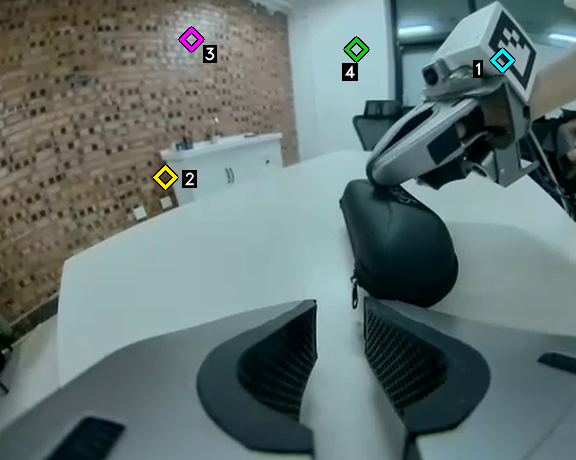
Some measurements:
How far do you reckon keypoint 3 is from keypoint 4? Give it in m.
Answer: 1.74 m.
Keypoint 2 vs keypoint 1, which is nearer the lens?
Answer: Keypoint 1.
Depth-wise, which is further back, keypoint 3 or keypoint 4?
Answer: Keypoint 4.
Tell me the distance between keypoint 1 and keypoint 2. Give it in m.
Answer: 2.11 m.
